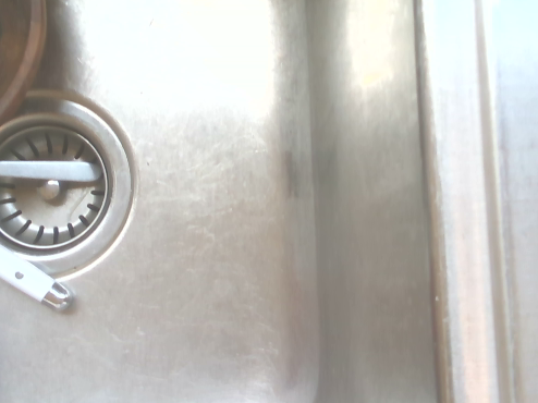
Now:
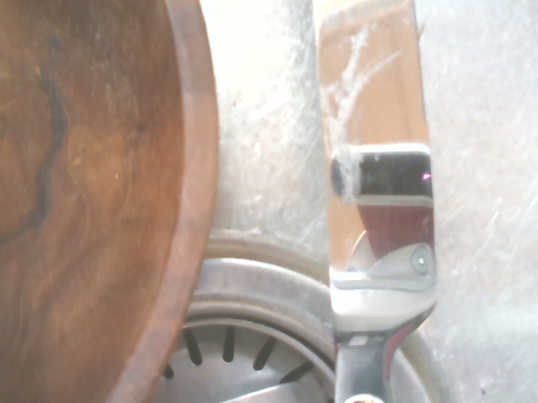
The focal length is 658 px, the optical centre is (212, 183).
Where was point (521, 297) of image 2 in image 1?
[170, 129]
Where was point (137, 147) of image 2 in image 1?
[24, 42]
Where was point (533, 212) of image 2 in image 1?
[181, 97]
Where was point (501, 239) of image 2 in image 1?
[167, 105]
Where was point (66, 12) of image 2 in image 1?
out of view
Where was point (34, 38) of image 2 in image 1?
out of view
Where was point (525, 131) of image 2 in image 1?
[184, 65]
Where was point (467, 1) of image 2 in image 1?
[172, 10]
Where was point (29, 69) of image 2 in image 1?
out of view
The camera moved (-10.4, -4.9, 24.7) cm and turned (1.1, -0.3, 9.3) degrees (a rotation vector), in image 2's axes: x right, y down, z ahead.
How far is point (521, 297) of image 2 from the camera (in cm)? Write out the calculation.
Same point in image 1: (170, 129)
Lens distortion: small
Corrected for the turn = (170, 129) rotated by (-1.1, 0.3, -9.3) degrees = (166, 149)
Disparity in x = 166 - 521 = -355 px
Pixels from centre = 166 - 212 = -46 px
Depth = (focal length * move right - pixels from centre * move ahead) / disparity = (658 * (-10.4) - (-46) * 24.7) / (-355) = (-6843.2 - (-1136.2)) / (-355) = -5707 / (-355) = 16.1 cm
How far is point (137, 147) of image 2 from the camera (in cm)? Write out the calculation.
Same point in image 1: (24, 42)
Lens distortion: small
Corrected for the turn = (24, 42) rotated by (-1.1, 0.3, -9.3) degrees = (9, 87)
Disparity in x = 9 - 137 = -128 px
Pixels from centre = 9 - 212 = -203 px
Depth = (focal length * move right - pixels from centre * move ahead) / disparity = (658 * (-10.4) - (-203) * 24.7) / (-128) = (-6843.2 - (-5014.1)) / (-128) = -1829.1 / (-128) = 14.3 cm
